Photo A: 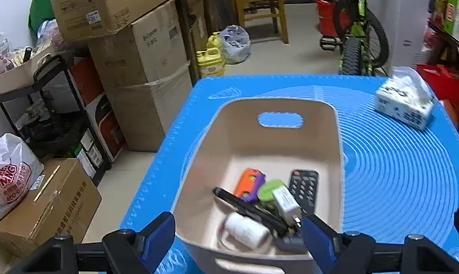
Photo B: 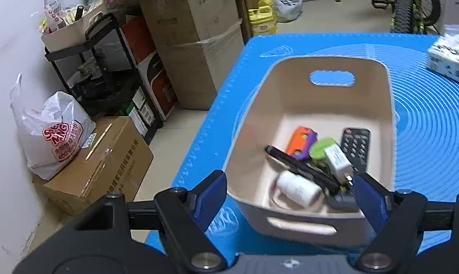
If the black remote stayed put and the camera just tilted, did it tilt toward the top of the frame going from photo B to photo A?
yes
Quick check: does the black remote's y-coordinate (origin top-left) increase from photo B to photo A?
yes
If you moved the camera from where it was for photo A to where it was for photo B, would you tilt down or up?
down
